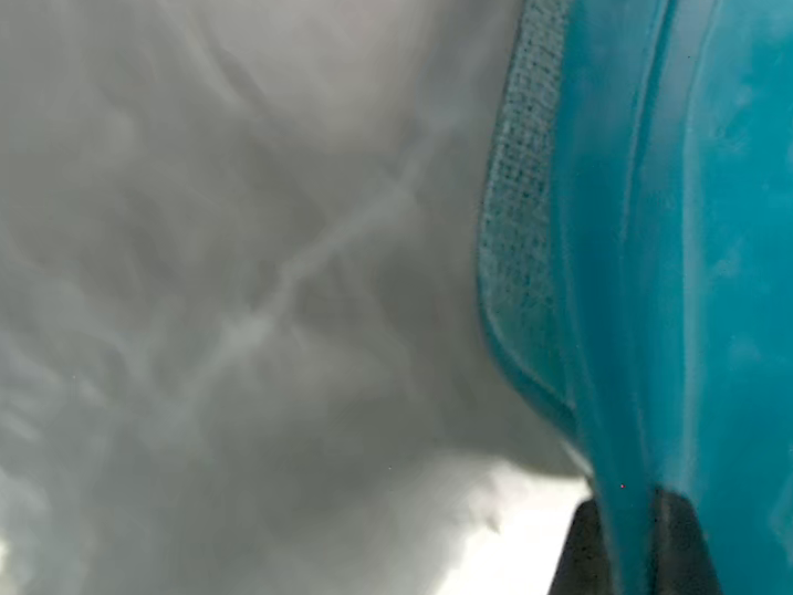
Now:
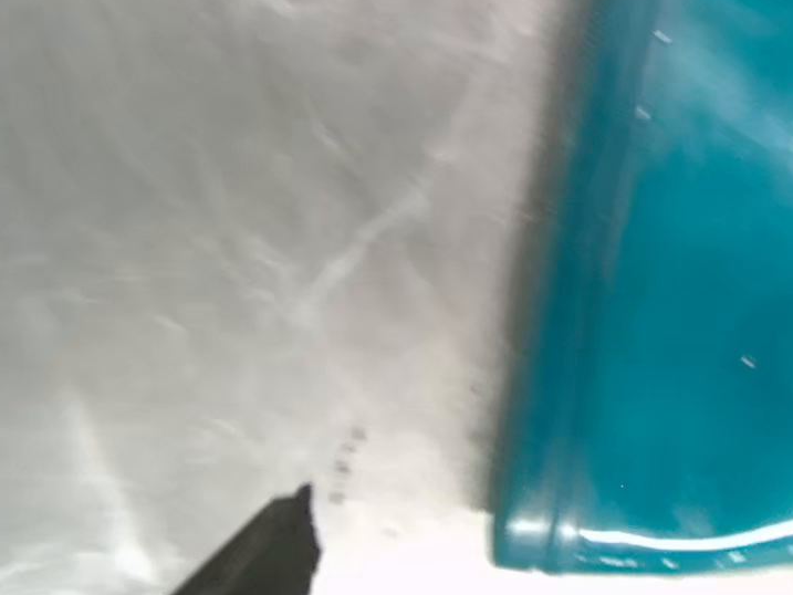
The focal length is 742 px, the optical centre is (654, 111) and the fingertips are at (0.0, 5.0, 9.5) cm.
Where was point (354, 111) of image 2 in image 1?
[272, 31]
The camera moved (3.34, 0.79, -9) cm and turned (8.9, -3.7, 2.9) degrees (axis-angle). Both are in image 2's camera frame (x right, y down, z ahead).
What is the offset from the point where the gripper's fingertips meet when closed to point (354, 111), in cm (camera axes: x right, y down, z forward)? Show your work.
In image 1: (272, 31)
Lens distortion: small
Without the rotation = (272, 31) rotated by (-8.9, 3.7, -2.9) degrees = (331, 165)
Disparity in y = 165 - 111 = 54 px
Pixels from centre = 165 - 111 = 54 px
Depth = (focal length × move down - pixels from centre × move ahead) / disparity = (742 × 0.79 - 54 × (-9)) / 54 = (586.18 - (-486)) / 54 = 1072.18 / 54 = 19.9 cm
Right of the camera = (x - centre x) × depth / focal length = (354 - 654) × 19.9 / 742 = -8.0 cm
Down from the camera = (y - centre y) × depth / focal length = (111 - 111) × 19.9 / 742 = 0.0 cm
From the fingertips = (right, down, depth) - fingertips = (-8.0, 0.0, 19.9) - (0.0, 5.0, 9.5) = (-8.0, -5.0, 10.4) cm
Would closing now pinch that exact spot? no
